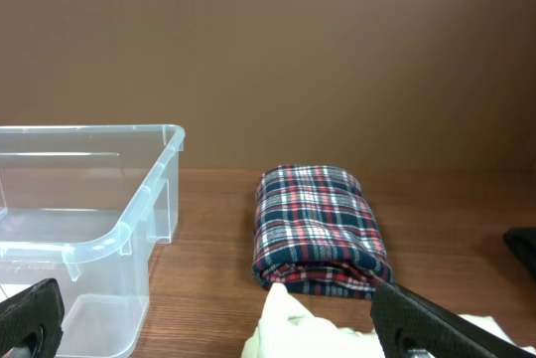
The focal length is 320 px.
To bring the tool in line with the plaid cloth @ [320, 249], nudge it right.
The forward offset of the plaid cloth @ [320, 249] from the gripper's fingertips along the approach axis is 19.3 centimeters.
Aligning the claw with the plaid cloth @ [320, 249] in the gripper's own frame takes 9.4 centimeters right and 12.8 centimeters down.
